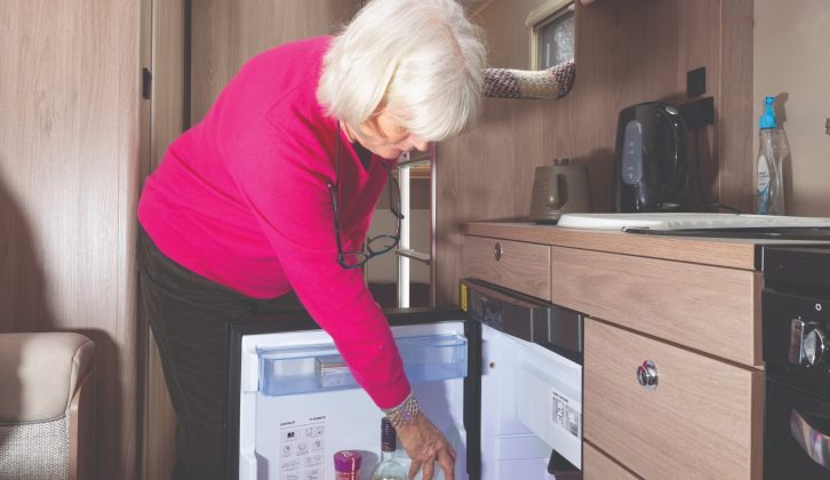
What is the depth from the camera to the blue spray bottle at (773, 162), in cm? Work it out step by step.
Edges: (774, 96), (770, 214)
Physical span parallel to the image plane: about 24.5 cm
Span in the image = sqrt((774 - 770)^2 + (214 - 96)^2) = 118 px
Focal length: about 600 px
Depth = focal length * physical span / span in the image = 600 * 24.5 / 118 = 124.6 cm
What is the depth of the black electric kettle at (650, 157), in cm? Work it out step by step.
Edges: (650, 102), (650, 211)
Physical span parallel to the image plane: about 22.3 cm
Span in the image = 211 - 102 = 109 px
Depth = focal length * physical span / span in the image = 600 * 22.3 / 109 = 122.8 cm
